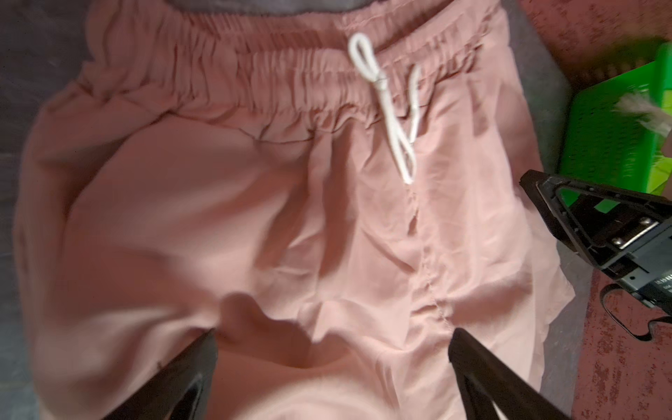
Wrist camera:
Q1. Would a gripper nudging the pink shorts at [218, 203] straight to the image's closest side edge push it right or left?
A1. left

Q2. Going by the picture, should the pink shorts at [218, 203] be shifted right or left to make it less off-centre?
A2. right

